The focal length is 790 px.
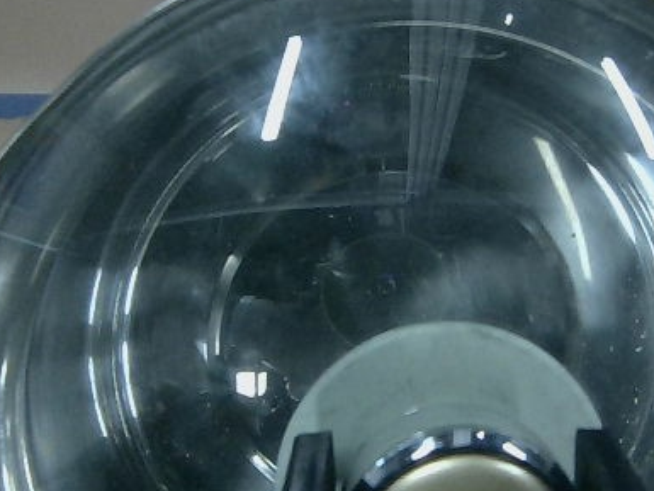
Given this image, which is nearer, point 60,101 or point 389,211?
point 60,101

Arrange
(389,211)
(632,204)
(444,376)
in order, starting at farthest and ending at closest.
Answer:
1. (389,211)
2. (632,204)
3. (444,376)

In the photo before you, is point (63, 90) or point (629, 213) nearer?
point (63, 90)

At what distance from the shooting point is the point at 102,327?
259 millimetres

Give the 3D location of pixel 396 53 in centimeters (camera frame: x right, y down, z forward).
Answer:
(2.2, -6.0, 24.1)

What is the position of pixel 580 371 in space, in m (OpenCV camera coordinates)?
(0.088, 0.044, 0.271)

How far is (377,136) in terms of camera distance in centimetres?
25.3

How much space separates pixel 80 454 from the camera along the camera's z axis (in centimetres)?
24.5

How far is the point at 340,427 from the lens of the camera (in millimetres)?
166

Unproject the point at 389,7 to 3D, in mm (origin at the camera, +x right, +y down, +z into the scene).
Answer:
(18, -68, 221)

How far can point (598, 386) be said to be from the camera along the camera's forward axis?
268mm

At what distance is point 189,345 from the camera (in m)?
0.282

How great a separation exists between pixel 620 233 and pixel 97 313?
16.9 cm

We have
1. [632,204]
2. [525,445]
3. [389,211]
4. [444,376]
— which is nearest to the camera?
[525,445]

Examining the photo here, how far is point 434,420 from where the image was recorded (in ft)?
0.504

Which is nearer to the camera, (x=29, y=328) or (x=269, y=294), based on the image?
(x=29, y=328)

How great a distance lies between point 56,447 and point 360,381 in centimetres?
10.5

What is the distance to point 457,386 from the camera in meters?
0.165

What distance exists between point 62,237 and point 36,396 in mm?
44

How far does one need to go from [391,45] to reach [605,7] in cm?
6.7

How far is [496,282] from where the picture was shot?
10.73 inches

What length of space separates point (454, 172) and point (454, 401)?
0.112 m

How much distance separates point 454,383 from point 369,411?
19 millimetres
